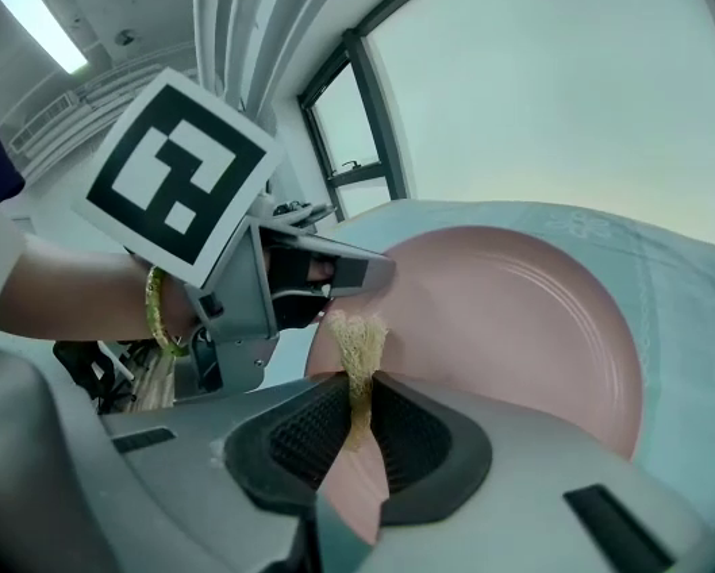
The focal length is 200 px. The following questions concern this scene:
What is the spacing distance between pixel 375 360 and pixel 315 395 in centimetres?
3.5

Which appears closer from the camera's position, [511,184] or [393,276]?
[393,276]

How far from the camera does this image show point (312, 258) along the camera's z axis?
12.8cm

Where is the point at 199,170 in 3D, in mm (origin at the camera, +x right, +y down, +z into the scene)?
(-71, -50, 69)

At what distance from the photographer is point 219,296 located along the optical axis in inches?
3.86

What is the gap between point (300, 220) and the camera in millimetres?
1287

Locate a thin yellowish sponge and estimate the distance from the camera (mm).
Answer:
(360, 341), 93 mm

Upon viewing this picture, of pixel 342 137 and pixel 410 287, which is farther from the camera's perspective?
pixel 342 137

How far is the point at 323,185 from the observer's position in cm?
183.9

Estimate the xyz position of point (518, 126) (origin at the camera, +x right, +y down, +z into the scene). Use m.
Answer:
(0.631, -0.616, 0.529)

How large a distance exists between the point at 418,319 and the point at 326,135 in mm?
1982

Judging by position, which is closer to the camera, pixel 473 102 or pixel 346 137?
pixel 473 102

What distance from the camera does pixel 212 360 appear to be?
0.410ft

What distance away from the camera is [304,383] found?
0.07m

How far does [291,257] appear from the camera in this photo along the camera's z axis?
12.3cm

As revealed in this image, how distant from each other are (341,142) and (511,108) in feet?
4.30

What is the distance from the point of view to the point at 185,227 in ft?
0.24

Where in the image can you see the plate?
(526, 319)

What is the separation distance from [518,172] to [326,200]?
1643mm
